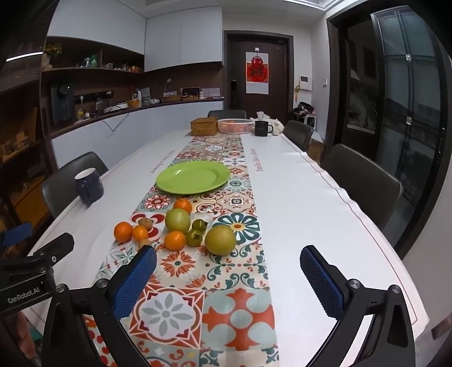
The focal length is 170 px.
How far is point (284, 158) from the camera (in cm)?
69.2
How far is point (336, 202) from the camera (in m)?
0.406
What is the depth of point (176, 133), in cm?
119.5
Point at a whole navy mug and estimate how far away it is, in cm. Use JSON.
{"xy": [90, 187], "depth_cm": 39.2}
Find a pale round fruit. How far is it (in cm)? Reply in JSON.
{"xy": [220, 241], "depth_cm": 25.4}
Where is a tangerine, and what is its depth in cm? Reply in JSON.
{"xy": [123, 229], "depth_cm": 27.7}
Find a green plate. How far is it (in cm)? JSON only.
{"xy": [195, 176], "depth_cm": 52.6}
